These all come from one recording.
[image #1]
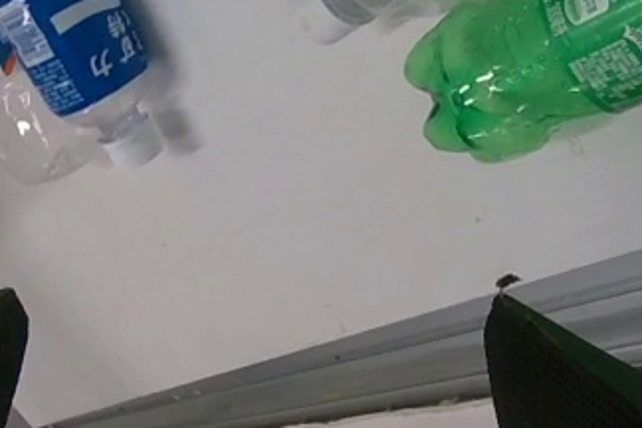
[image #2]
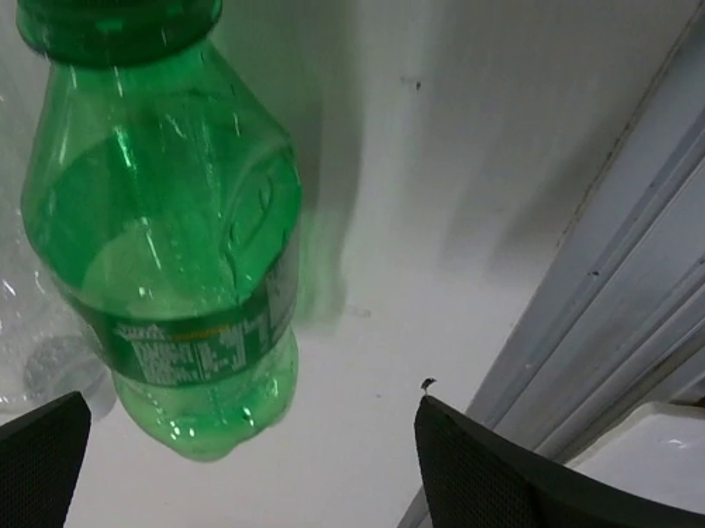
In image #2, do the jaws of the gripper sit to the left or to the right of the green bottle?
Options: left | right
right
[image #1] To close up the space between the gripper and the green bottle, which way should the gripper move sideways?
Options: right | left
right
